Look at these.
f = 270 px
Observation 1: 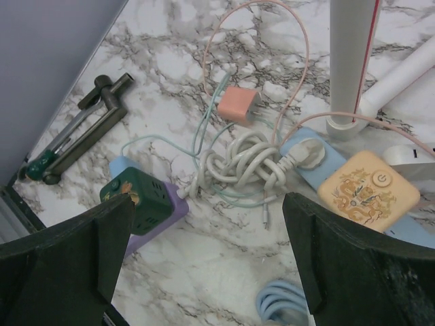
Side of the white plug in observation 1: right.
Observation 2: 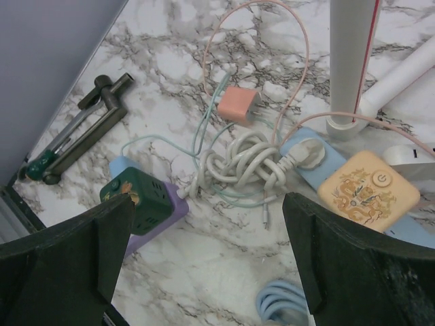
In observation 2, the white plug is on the right.
